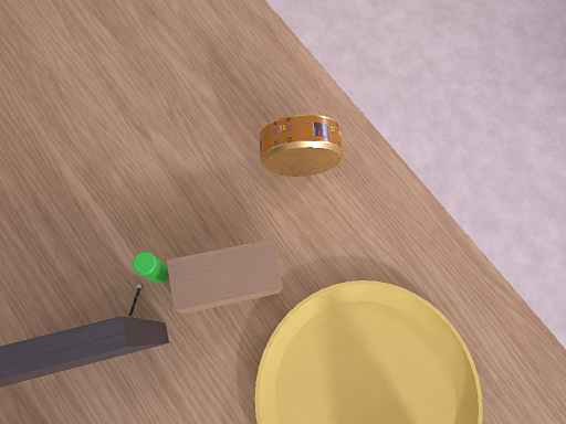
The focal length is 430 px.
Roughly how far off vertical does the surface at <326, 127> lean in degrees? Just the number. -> 61
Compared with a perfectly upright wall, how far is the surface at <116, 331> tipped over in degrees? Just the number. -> 90
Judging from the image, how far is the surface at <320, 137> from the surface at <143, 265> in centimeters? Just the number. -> 20
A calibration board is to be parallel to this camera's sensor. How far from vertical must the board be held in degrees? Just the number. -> 74
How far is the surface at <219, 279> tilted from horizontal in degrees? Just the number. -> 0
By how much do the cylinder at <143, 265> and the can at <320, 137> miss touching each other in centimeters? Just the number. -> 14
